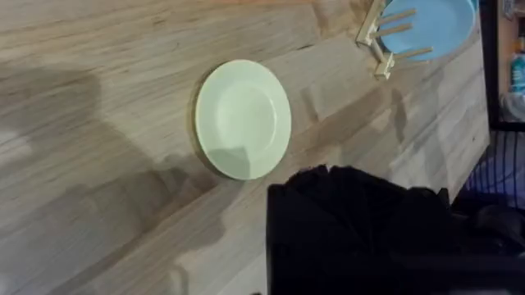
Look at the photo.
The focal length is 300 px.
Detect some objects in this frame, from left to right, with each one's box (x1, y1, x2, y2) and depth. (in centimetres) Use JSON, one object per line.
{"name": "white plate", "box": [195, 60, 291, 179], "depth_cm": 29.1}
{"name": "wooden dish rack", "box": [356, 0, 433, 79], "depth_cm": 41.2}
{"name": "light blue plate", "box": [381, 0, 476, 61], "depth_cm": 39.7}

